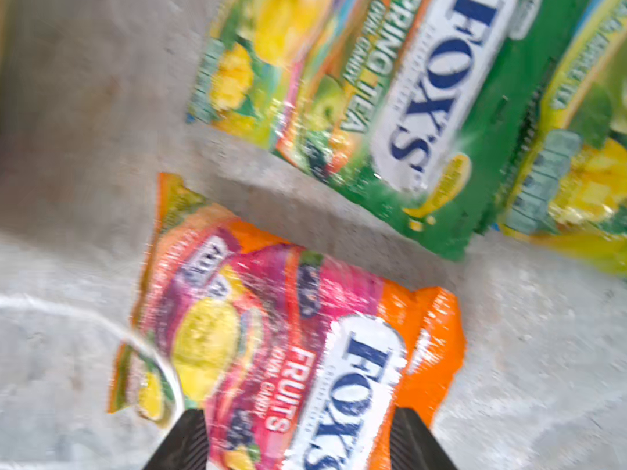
[request] In gripper-forward terms, how far away is the orange-red snack from the tips, in millimeters? Roughly is fine. Number only.
[reply] 74
[request] Estimate the left/right move needed to align the gripper with the orange-red snack. I need it in millimeters. Roughly is fine. Number only. Count right as positive.
[reply] +3
